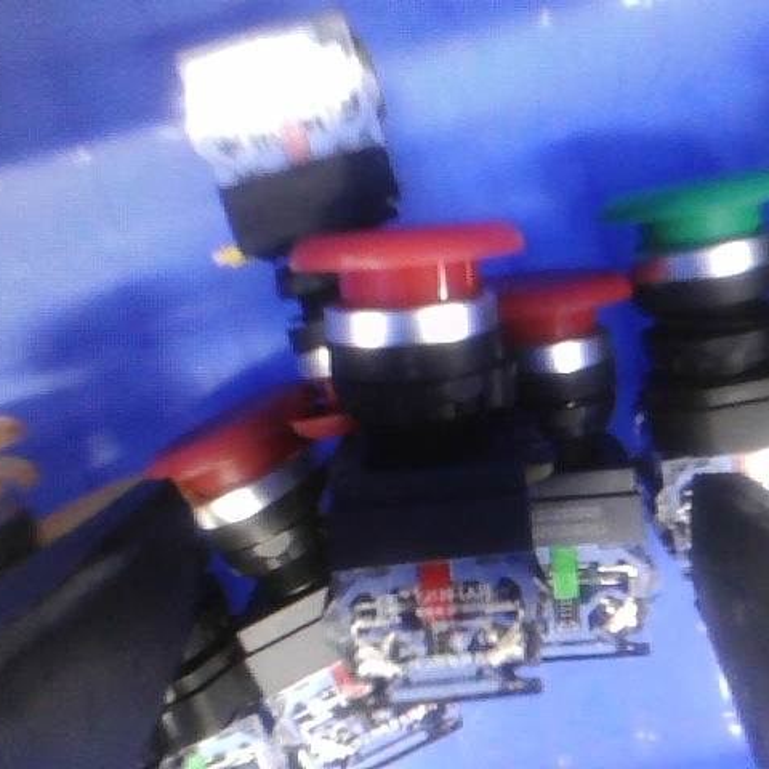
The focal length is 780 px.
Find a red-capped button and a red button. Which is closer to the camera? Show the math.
Red-capped button: pixel (422, 265), depth ≈ 11.9 cm
Red button: pixel (242, 444), depth ≈ 14.9 cm
Comparison: 11.9 < 14.9
Closer to the camera: red-capped button
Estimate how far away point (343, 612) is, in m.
0.128
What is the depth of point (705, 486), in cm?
10.5
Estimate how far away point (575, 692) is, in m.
0.187
